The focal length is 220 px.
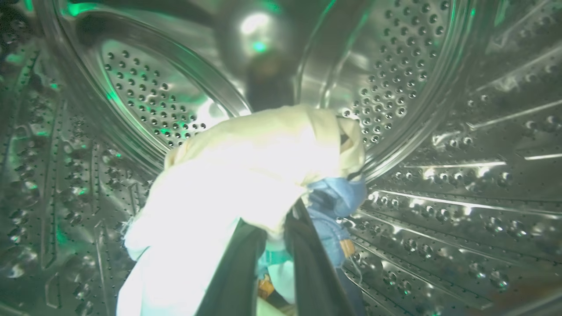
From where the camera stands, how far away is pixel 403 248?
250 millimetres

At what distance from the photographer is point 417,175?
27.0 centimetres

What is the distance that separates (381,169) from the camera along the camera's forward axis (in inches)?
12.09

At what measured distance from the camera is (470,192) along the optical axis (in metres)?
0.219

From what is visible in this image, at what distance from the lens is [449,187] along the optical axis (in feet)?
0.776

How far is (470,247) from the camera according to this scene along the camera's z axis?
20.6cm

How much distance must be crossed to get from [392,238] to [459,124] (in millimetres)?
154

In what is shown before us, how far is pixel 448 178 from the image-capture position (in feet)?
0.788

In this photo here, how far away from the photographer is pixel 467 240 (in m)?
0.209

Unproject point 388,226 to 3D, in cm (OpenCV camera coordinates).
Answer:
(13.7, 9.2, 27.5)

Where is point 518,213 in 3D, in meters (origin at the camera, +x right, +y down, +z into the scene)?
(0.212, 0.053, 0.183)

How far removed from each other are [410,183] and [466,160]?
0.213ft

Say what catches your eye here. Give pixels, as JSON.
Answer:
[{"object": "clothes", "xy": [246, 175]}]
